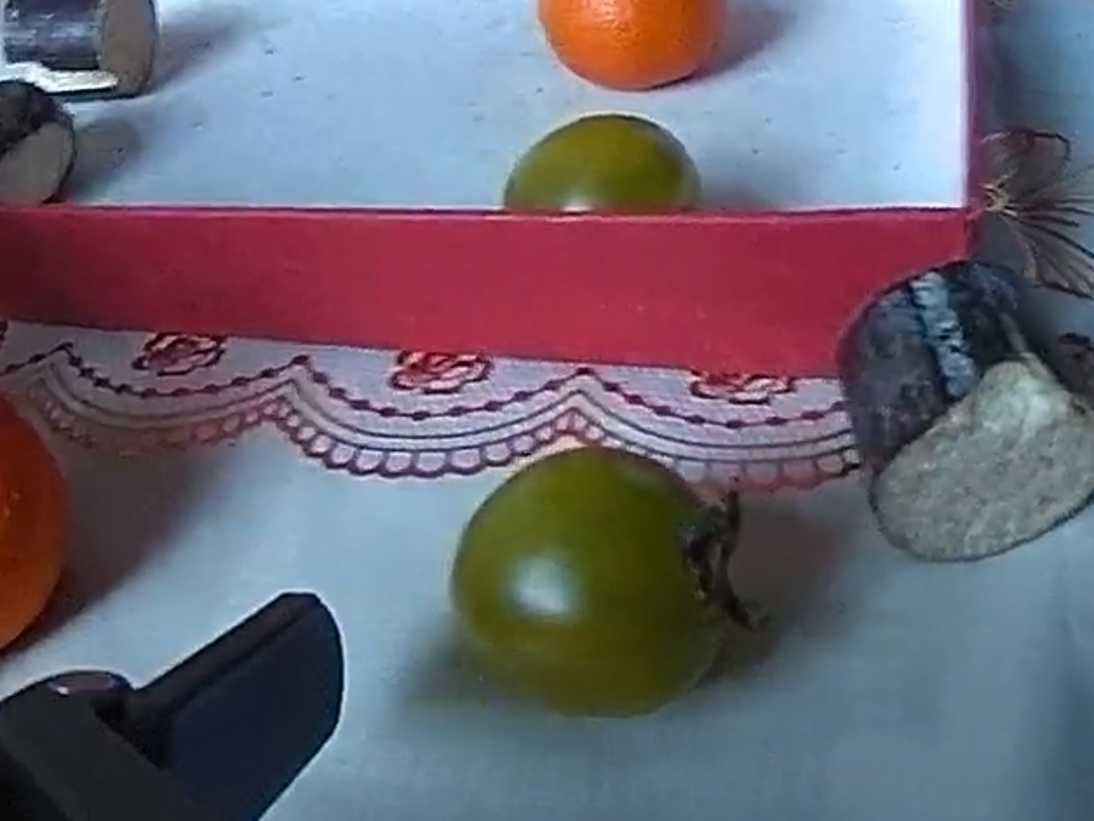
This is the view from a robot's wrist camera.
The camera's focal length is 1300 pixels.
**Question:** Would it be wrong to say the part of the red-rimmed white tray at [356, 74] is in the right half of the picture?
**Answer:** yes

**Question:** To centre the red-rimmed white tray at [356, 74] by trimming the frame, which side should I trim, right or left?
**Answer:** right

